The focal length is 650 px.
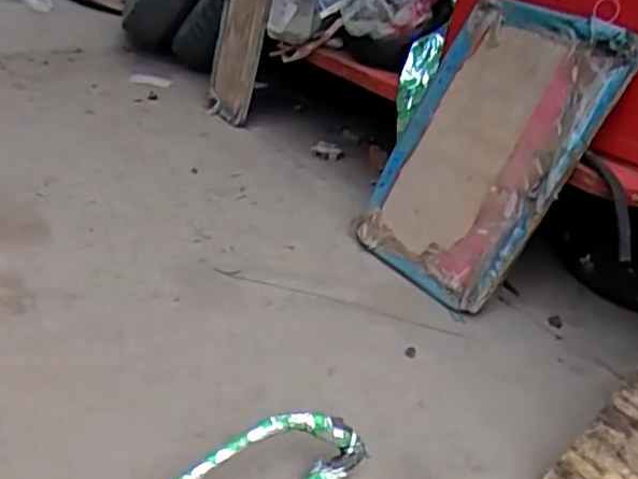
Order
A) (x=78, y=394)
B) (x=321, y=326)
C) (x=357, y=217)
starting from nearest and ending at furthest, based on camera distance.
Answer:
(x=78, y=394), (x=321, y=326), (x=357, y=217)

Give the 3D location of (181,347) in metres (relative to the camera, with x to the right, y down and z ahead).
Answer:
(-0.170, 0.133, 0.793)

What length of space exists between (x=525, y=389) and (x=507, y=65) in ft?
1.540

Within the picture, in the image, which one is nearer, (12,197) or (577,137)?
(577,137)

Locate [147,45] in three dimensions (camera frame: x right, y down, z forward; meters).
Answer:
(-0.502, -0.567, 1.909)

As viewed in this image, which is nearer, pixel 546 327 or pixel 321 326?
pixel 321 326

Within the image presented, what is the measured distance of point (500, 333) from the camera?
0.979 meters

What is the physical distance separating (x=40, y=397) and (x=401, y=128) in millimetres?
706

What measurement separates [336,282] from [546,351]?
1.067 feet

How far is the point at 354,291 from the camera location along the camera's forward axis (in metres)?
0.996

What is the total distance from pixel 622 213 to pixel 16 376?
0.788 metres

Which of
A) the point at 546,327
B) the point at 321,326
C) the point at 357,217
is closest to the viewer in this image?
the point at 321,326

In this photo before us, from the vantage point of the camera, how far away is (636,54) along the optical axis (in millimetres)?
885

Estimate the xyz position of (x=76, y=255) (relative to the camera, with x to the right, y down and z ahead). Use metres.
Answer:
(-0.356, 0.024, 0.945)

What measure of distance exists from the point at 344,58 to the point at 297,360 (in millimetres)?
680

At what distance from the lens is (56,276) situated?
3.086 ft

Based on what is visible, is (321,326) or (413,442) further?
(321,326)

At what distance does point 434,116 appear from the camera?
1042mm

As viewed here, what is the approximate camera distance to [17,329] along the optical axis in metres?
0.807

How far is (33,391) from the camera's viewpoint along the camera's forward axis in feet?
2.384

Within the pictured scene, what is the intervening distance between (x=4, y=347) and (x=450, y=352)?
58.5cm

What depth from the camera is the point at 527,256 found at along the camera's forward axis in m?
1.115

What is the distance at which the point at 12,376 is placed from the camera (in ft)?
2.424
